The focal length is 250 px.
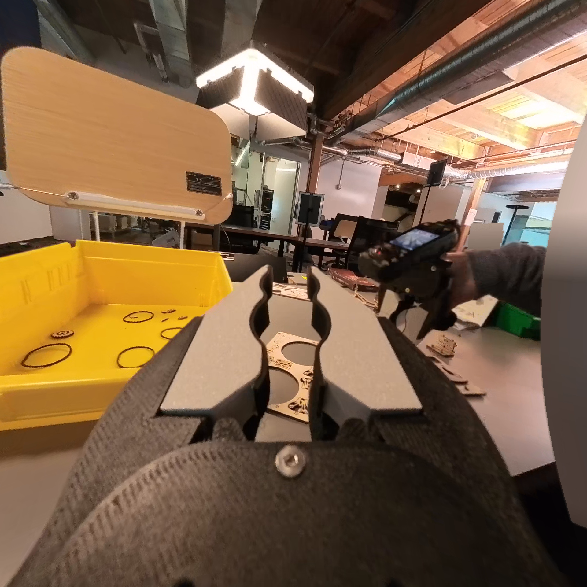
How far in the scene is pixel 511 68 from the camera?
250.9 cm

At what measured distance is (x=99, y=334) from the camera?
0.315m

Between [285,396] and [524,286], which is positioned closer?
[285,396]

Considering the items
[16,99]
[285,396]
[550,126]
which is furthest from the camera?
[550,126]

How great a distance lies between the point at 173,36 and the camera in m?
2.906

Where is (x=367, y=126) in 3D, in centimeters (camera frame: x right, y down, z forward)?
(127.0, -286.2, 421.8)

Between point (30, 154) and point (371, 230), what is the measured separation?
237.1cm

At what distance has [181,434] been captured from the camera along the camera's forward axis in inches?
2.29

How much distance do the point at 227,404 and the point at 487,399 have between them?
36.4cm

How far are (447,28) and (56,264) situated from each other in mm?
3811

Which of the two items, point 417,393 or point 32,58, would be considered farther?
point 32,58

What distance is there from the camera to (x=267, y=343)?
1.179 ft

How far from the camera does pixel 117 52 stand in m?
3.788

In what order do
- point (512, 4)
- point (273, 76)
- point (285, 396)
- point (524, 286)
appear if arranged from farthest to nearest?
1. point (512, 4)
2. point (273, 76)
3. point (524, 286)
4. point (285, 396)

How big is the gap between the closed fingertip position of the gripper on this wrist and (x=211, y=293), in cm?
33.8

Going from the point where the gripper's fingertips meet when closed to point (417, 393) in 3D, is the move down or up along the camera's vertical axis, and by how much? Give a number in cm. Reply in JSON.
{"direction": "down", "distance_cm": 4.3}

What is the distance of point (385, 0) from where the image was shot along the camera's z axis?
2.585 meters

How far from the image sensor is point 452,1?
2.216 metres

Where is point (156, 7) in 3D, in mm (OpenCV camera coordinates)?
(-1395, -2904, 2500)

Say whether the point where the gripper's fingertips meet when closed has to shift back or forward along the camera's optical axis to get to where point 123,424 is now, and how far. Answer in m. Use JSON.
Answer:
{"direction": "back", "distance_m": 0.092}

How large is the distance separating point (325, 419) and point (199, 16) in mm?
4751

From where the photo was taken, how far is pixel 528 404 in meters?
0.306

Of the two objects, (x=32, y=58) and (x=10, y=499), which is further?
(x=32, y=58)

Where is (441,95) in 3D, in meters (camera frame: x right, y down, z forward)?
(1.815, -2.421, 3.012)

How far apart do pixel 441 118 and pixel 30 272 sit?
594.2cm

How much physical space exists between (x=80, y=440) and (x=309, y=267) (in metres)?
0.208

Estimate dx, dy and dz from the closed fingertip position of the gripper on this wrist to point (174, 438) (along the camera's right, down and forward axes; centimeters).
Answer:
(-2.8, 4.9, -9.5)
